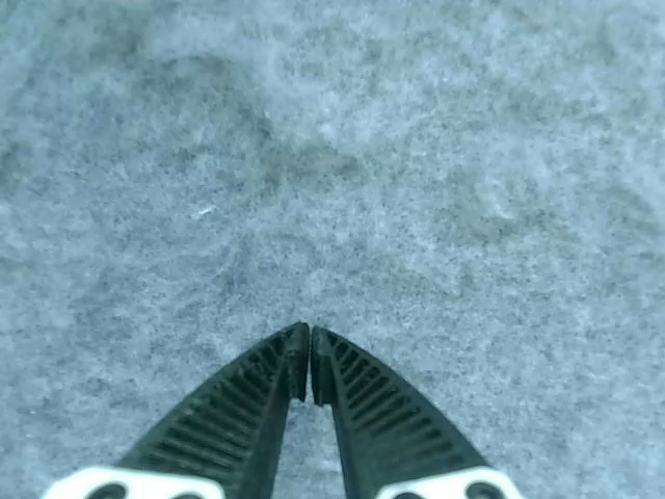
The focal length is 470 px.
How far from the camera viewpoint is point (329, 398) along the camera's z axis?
0.106 m

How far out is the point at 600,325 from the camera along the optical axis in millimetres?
133

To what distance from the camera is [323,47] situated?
0.483 feet

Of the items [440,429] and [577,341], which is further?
[577,341]

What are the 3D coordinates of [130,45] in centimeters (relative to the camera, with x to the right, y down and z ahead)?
(-6.8, -6.5, 14.9)

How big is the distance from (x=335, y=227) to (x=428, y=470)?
0.075 metres

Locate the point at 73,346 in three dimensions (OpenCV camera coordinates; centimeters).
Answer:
(-7.7, 2.8, 13.4)

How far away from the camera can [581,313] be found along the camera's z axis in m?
0.133

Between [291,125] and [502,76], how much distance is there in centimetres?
6.7

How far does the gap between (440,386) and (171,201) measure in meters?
0.095

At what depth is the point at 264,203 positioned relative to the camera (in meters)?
0.140

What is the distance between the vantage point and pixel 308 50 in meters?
0.147

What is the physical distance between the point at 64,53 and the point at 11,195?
48mm

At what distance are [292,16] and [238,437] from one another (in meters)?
0.126

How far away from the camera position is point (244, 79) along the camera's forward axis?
146 mm

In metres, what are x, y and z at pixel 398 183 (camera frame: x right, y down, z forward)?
(0.016, -0.020, 0.140)

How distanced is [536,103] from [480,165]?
2.6cm

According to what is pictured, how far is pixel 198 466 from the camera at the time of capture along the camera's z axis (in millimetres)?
78

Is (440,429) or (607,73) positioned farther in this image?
(607,73)

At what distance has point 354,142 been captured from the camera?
142 mm

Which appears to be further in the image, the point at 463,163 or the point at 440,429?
the point at 463,163
